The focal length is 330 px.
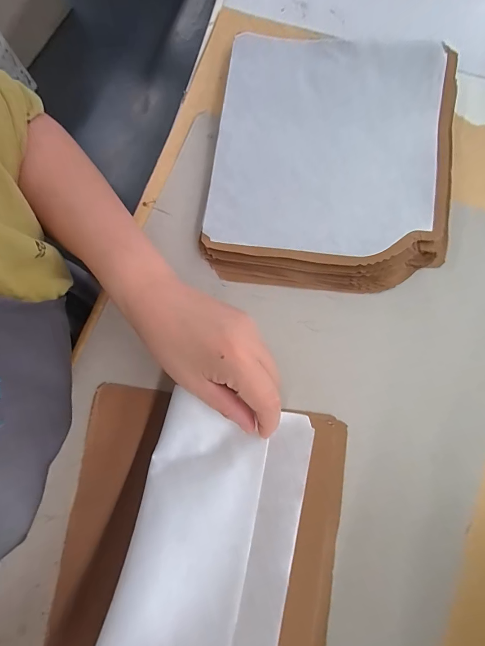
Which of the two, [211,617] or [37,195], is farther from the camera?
[37,195]

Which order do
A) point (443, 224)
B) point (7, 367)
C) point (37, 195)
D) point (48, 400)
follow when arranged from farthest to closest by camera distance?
point (443, 224), point (37, 195), point (48, 400), point (7, 367)

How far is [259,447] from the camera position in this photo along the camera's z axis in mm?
254

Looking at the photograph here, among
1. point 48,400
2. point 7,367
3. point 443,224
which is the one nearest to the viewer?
point 7,367

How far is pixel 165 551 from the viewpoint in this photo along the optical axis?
0.230 meters

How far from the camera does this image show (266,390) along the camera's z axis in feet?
0.717

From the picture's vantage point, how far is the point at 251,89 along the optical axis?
0.322 meters

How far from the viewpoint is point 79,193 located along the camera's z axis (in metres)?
0.259

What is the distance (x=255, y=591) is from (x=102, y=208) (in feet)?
0.970

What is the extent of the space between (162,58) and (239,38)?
3.902ft

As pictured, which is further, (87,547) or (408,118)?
(408,118)

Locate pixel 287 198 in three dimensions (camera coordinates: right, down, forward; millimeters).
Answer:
(43, -118, 311)

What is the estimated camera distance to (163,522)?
0.780 feet

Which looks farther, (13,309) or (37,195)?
(37,195)

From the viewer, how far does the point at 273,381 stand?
0.741 ft

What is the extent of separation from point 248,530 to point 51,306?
8.27 inches

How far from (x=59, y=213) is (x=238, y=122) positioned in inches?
7.43

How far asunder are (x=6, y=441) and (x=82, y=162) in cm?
21.8

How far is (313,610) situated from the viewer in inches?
10.32

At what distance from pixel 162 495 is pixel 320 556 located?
13.9 centimetres

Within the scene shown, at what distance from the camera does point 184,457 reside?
254mm

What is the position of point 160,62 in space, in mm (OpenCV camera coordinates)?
(-312, -995, 1257)

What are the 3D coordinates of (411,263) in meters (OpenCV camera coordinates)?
(0.160, -0.056, 0.313)
